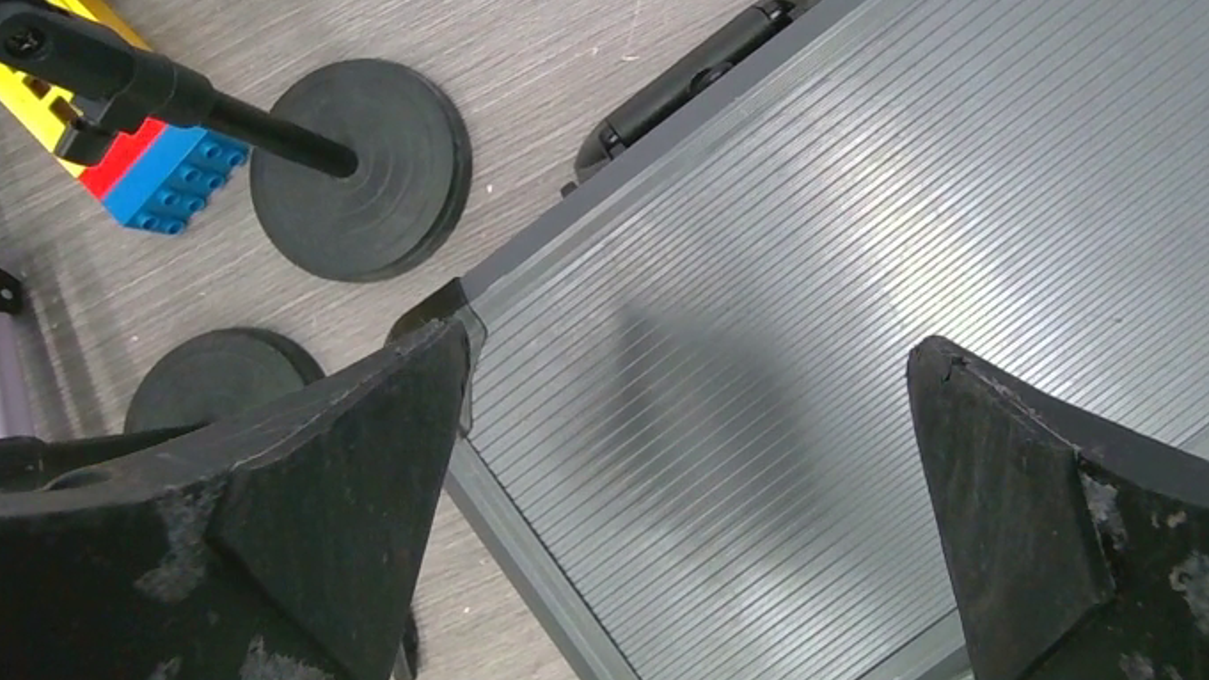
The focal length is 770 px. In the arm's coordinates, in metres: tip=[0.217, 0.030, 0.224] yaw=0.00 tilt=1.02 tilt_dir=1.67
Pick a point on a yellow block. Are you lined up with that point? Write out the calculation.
Yellow block: pixel (32, 103)
Where the gripper would land if lowered straight down: (740, 357)
Gap right in the picture ≈ -0.366 m
Gap up in the picture ≈ 0.127 m
Picture right, in the arm's axes = (cos(yaw), sin(yaw)) = (cos(0.00), sin(0.00)) = (1.000, 0.000)
Picture up, in the arm's axes = (-sin(yaw), cos(yaw)) = (0.000, 1.000)
Move = gap right × picture right + gap up × picture up = -0.366 × (1.000, 0.000) + 0.127 × (0.000, 1.000) = (-0.366, 0.127) m
Goal = tip + move = (0.217, 0.030) + (-0.366, 0.127) = (-0.149, 0.157) m
Distance to move = √((-0.366)² + 0.127²) = 0.387 m
Lined up (within 0.02 m)? 0.387 ≥ 0.02, so no
